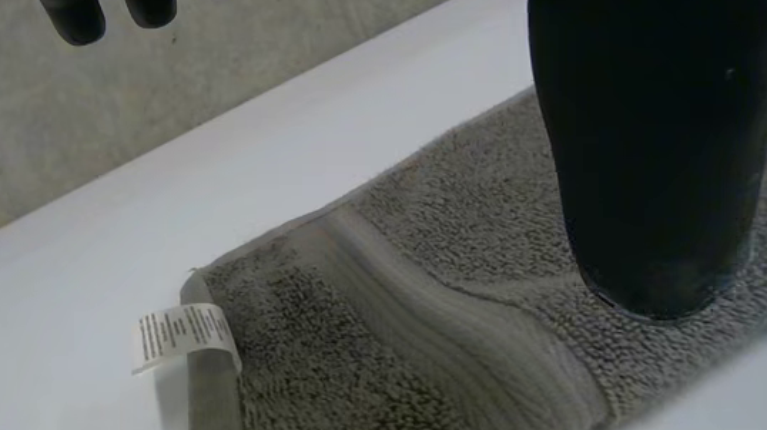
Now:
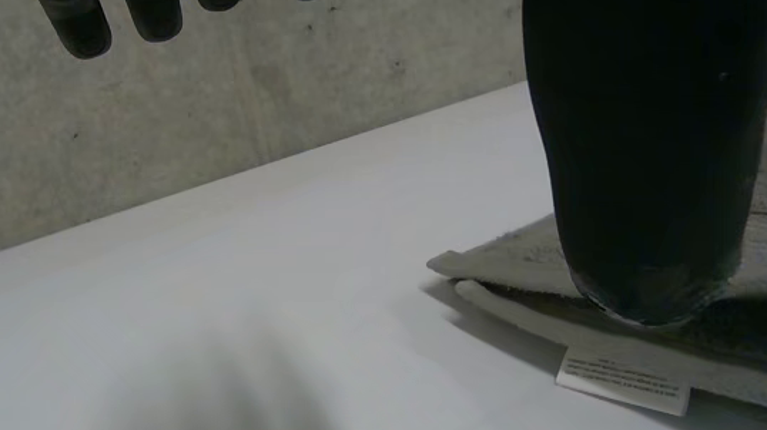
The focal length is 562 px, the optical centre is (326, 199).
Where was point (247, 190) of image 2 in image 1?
[353, 67]
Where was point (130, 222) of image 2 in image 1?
[243, 117]
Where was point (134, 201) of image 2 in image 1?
[239, 98]
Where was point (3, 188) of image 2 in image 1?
[117, 102]
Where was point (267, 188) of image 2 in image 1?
[374, 62]
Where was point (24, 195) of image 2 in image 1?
[138, 106]
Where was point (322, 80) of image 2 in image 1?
out of view
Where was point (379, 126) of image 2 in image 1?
out of view
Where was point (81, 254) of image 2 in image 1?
[208, 150]
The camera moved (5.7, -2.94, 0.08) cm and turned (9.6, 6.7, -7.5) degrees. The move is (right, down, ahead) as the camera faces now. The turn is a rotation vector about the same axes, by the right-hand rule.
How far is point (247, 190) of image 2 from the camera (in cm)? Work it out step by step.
Match in image 1: (353, 67)
Lens distortion: small
Without the rotation = (353, 67) rotated by (-9.6, -6.7, 7.5) degrees = (298, 164)
Parallax in x = 298 - 247 = 51 px
Pixels from centre = 298 - 326 = -28 px
Depth = (focal length * move right - pixels from centre * move ahead) / parallax = (562 * 5.7 - (-28) * 0.08) / 51 = (3203.4 - (-2.24)) / 51 = 3205.64 / 51 = 62.9 cm
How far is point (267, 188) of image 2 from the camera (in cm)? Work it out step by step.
Match in image 1: (374, 62)
Lens distortion: small
Without the rotation = (374, 62) rotated by (-9.6, -6.7, 7.5) degrees = (319, 162)
Parallax in x = 319 - 267 = 52 px
Pixels from centre = 319 - 326 = -7 px
Depth = (focal length * move right - pixels from centre * move ahead) / parallax = (562 * 5.7 - (-7) * 0.08) / 52 = (3203.4 - (-0.56)) / 52 = 3203.96 / 52 = 61.6 cm
